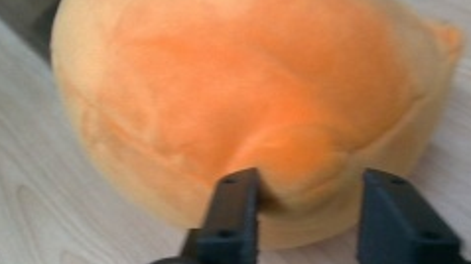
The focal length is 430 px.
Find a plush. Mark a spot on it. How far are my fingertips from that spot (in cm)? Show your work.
Where the fingertips would meet: at (301, 211), depth ~ 11.2 cm
Plush: at (241, 62), depth ~ 13.0 cm
Forward = object depth - fingertip depth = 13.0 - 11.2 = 1.8 cm
Right of the fingertips ~ -1.7 cm
Down from the fingertips ~ -4.4 cm
Straight-line distance = sqrt(forward**2 + right**2 + down**2) = sqrt(1.8**2 + (-1.7)**2 + (-4.4)**2) = 5.0 cm
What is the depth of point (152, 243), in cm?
20.4
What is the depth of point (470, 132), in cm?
19.2
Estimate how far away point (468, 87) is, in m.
0.204
